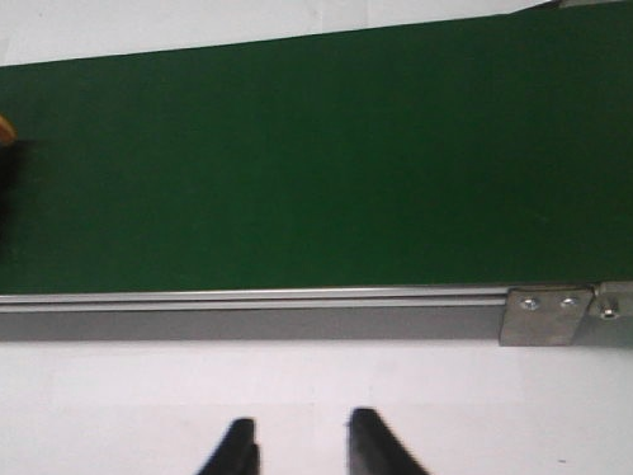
<question>what's the forward distance to the metal bracket at <543, 314> from the fingertips along the tool axis
[a] 7.5 cm
[b] 10.8 cm
[c] 22.7 cm
[d] 15.7 cm</question>
<answer>[d] 15.7 cm</answer>
<question>Please report the left/right offset of the metal bracket at <543, 314> from the gripper.
[a] right 10.7 cm
[b] left 10.7 cm</question>
<answer>[a] right 10.7 cm</answer>
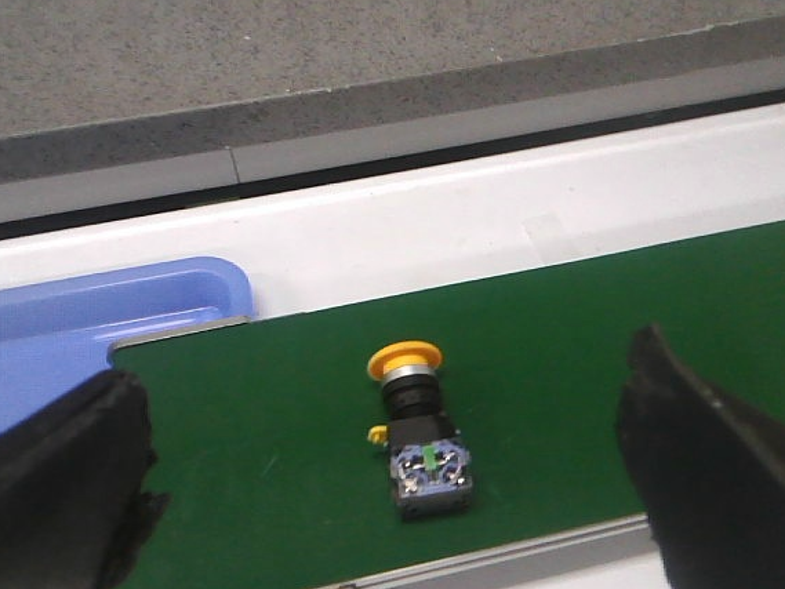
<question>what's the forward distance to the green conveyor belt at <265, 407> from the fingertips along the tool axis
[a] 20.1 cm
[b] 29.8 cm
[c] 13.6 cm
[d] 9.2 cm</question>
<answer>[a] 20.1 cm</answer>
<question>Please report the left/right offset of the green conveyor belt from the gripper.
[a] left 5.7 cm
[b] right 5.7 cm</question>
<answer>[a] left 5.7 cm</answer>
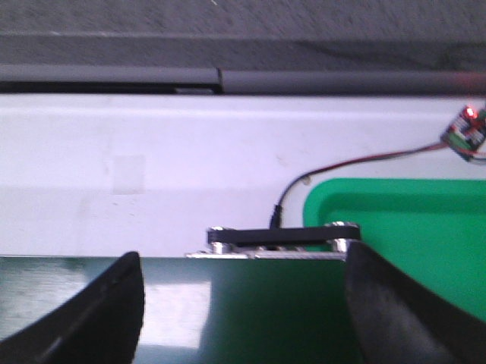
<question>what's the forward distance to the green tray at <424, 224> from the fingertips along the tool axis
[a] 40.6 cm
[b] 156.9 cm
[c] 20.7 cm
[d] 79.8 cm</question>
<answer>[c] 20.7 cm</answer>
<question>Please report the left/right offset of the green tray at <424, 224> from the gripper.
[a] right 16.7 cm
[b] left 16.7 cm</question>
<answer>[a] right 16.7 cm</answer>
